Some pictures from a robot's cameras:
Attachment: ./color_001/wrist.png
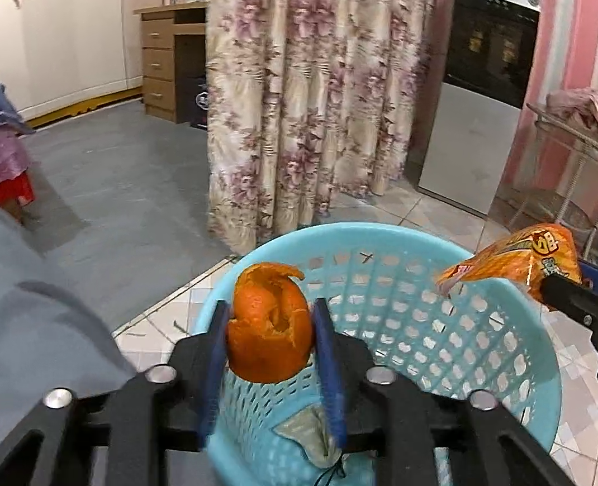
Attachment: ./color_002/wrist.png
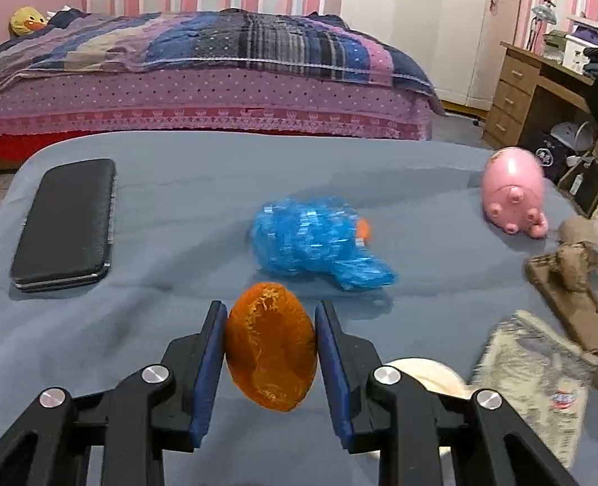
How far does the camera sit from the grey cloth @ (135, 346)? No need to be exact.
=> Approximately 7 inches
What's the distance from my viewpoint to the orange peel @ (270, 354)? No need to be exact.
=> Approximately 4 inches
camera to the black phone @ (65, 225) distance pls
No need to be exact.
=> Approximately 9 inches
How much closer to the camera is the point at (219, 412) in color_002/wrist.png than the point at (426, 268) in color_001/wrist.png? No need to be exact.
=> 5 inches
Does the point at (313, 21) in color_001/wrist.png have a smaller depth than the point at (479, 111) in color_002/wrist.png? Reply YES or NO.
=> YES
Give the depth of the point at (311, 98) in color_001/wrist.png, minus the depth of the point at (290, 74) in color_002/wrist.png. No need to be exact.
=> -8 inches
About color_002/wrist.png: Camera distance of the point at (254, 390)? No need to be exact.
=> Approximately 4 inches
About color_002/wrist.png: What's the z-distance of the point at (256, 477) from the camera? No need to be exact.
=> Approximately 5 inches
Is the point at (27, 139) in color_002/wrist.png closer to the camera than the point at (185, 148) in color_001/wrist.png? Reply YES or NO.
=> YES
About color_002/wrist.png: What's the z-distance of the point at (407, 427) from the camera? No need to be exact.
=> Approximately 2 inches
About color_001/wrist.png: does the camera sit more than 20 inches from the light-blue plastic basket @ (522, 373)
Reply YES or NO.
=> NO
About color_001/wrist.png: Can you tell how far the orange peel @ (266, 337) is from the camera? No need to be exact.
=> Approximately 4 inches
